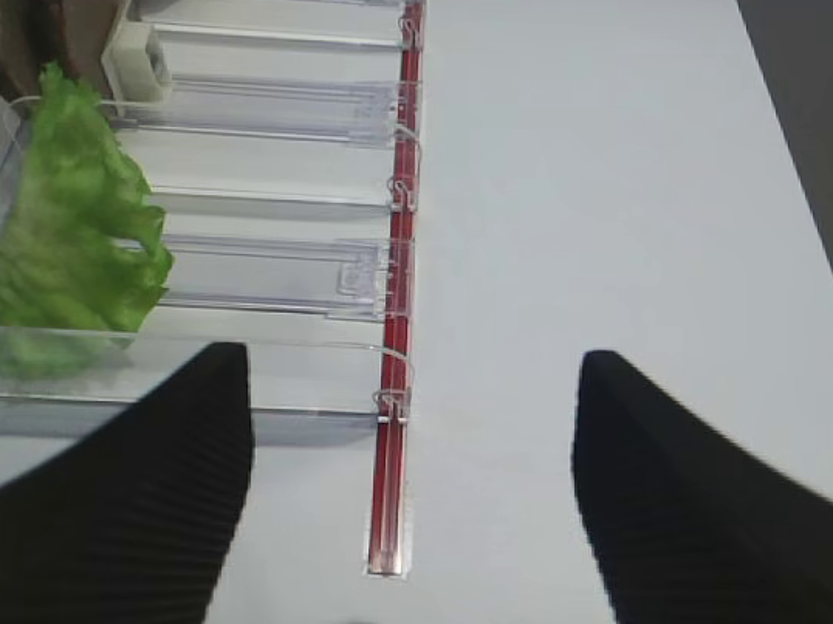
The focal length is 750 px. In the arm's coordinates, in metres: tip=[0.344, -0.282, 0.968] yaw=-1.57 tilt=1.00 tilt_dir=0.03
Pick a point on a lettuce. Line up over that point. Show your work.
Lettuce: at (81, 260)
Where the gripper would land: (433, 592)
Offset right in the picture ~ -0.124 m
Offset up in the picture ~ 0.098 m
Picture right, in the arm's axes = (cos(yaw), sin(yaw)) = (cos(-1.57), sin(-1.57)) = (0.001, -1.000)
Picture up, in the arm's axes = (-sin(yaw), cos(yaw)) = (1.000, 0.001)
Move = offset right * picture right + offset up * picture up = -0.124 * (0.001, -1.000) + 0.098 * (1.000, 0.001) = (0.098, 0.124) m
New position = tip + move = (0.344, -0.282) + (0.098, 0.124) = (0.442, -0.158) m
Length of the move = sqrt(0.098**2 + 0.124**2) = 0.158 m
Lined up to begin with (within 0.02 m)? 0.158 >= 0.02, so no
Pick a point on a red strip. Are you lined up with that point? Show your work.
Red strip: at (390, 454)
Where the gripper would land: (433, 592)
Offset right in the picture ~ -0.015 m
Offset up in the picture ~ 0.047 m
Picture right, in the arm's axes = (cos(yaw), sin(yaw)) = (cos(-1.57), sin(-1.57)) = (0.001, -1.000)
Picture up, in the arm's axes = (-sin(yaw), cos(yaw)) = (1.000, 0.001)
Move = offset right * picture right + offset up * picture up = -0.015 * (0.001, -1.000) + 0.047 * (1.000, 0.001) = (0.047, 0.015) m
New position = tip + move = (0.344, -0.282) + (0.047, 0.015) = (0.391, -0.267) m
Length of the move = sqrt(0.047**2 + 0.015**2) = 0.049 m
Lined up (within 0.02 m)? 0.049 >= 0.02, so no
